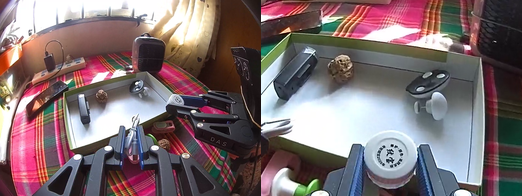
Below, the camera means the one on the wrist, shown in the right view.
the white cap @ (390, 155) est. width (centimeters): 2.5
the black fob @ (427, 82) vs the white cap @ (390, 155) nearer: white cap
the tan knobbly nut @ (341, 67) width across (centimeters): 2.7
